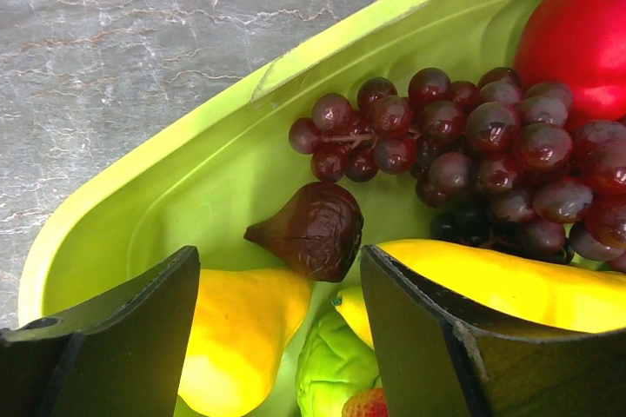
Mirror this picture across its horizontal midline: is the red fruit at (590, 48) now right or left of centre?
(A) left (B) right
B
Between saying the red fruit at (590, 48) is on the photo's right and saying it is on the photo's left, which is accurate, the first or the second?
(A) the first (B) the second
A
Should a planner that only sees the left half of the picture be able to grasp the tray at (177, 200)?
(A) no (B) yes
B
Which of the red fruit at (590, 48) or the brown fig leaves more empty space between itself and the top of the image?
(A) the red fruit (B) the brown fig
B
